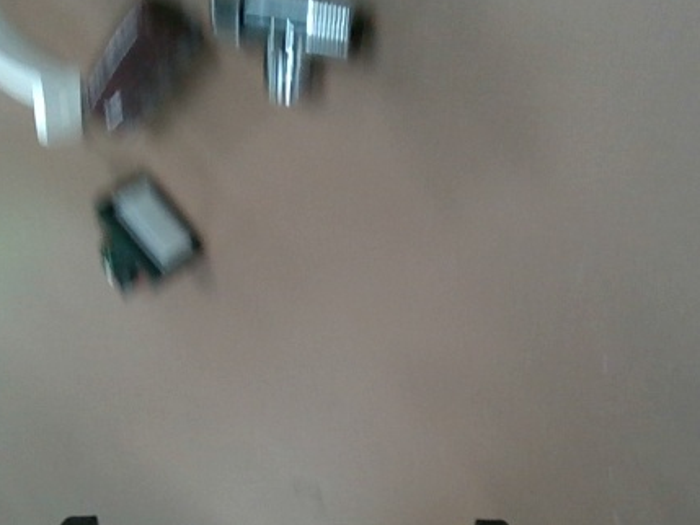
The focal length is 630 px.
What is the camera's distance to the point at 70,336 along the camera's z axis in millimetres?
413

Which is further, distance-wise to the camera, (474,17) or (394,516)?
(394,516)

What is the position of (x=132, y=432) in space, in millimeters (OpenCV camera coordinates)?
(-152, 120, 430)

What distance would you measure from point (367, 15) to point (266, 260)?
0.409 ft

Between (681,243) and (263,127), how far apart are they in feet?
0.575

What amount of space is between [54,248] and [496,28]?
28.6 cm

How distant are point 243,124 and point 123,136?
2.95 inches

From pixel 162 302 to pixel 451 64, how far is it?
212 mm

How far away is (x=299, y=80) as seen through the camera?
0.841 feet

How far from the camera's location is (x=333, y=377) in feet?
1.082

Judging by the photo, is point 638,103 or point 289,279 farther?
point 289,279

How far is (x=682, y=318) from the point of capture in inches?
9.57

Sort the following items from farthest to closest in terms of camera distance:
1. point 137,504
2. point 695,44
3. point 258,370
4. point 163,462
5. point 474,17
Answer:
point 137,504 → point 163,462 → point 258,370 → point 474,17 → point 695,44

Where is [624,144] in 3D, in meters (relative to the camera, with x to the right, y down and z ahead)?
(0.096, -0.041, 0.228)

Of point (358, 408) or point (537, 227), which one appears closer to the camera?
point (537, 227)

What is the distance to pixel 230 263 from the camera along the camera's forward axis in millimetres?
327

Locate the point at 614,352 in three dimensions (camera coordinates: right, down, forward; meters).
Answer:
(0.108, 0.037, 0.260)

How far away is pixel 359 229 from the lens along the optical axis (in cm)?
28.7

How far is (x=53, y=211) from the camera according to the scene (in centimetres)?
36.8

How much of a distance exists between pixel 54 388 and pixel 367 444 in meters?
0.251

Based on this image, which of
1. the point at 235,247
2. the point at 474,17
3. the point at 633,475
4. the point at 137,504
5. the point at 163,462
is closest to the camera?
the point at 474,17

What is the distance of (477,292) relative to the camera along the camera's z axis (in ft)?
0.903

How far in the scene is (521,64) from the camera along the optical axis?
23.2 cm
